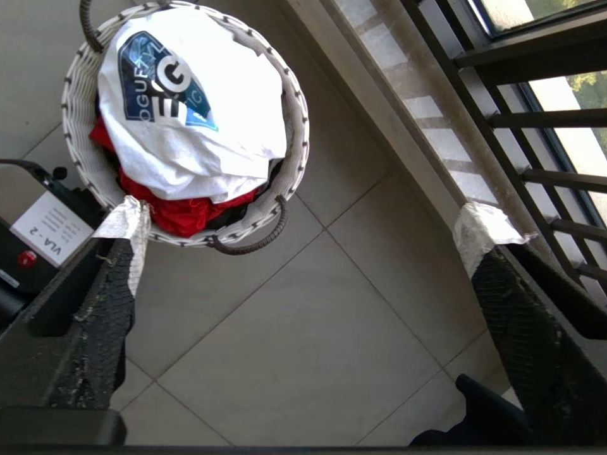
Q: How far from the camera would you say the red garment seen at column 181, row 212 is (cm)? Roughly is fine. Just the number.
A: 69
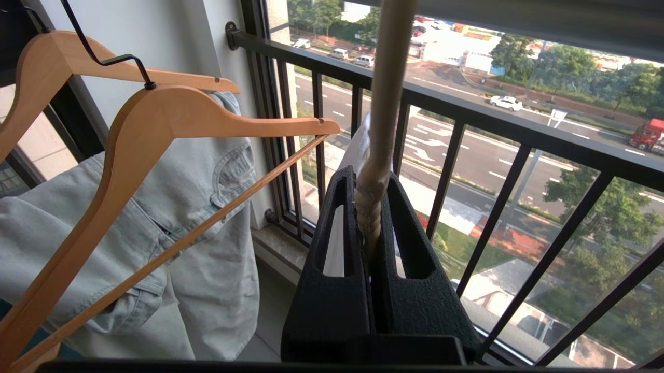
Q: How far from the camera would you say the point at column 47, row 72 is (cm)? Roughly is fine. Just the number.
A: 35
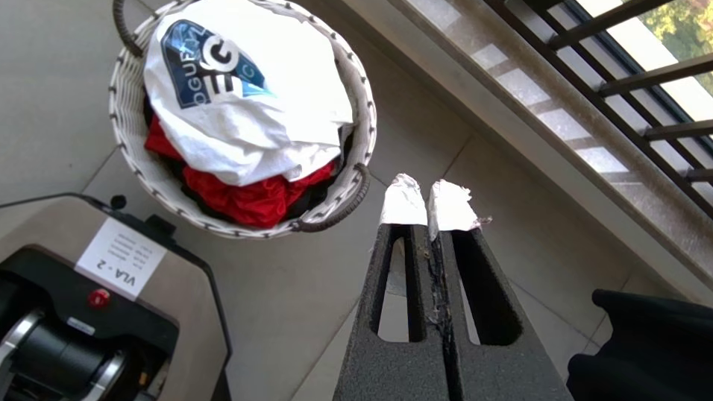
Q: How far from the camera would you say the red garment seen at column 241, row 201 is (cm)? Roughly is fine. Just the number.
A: 78
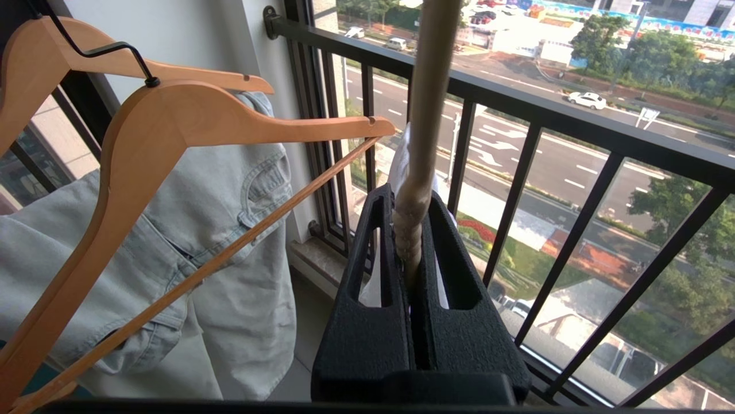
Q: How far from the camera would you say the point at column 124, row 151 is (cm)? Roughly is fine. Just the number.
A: 24
